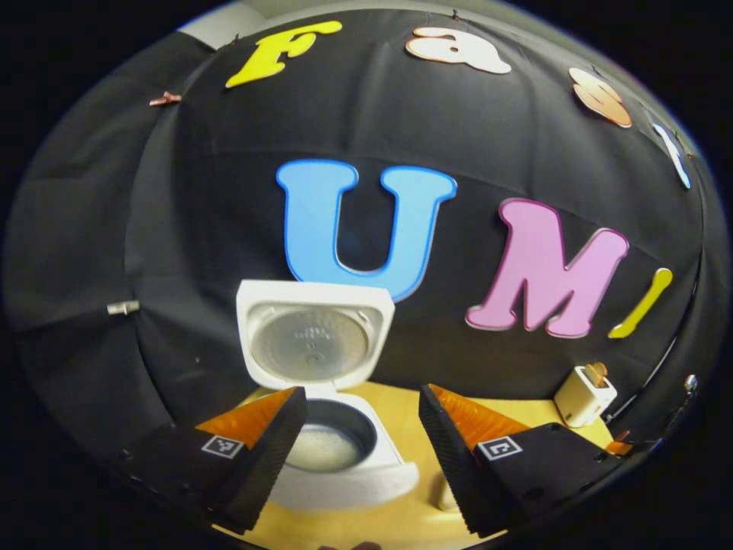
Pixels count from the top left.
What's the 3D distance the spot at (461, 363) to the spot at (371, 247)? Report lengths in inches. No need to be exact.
approx 15 in
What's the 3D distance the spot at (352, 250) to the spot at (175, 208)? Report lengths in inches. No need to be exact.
approx 20 in
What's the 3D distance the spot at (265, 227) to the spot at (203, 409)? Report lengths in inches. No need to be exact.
approx 29 in
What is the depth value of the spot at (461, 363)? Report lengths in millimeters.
Around 527 mm.
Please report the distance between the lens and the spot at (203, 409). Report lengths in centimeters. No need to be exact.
It's roughly 59 cm from the lens.
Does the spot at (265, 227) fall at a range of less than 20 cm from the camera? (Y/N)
N
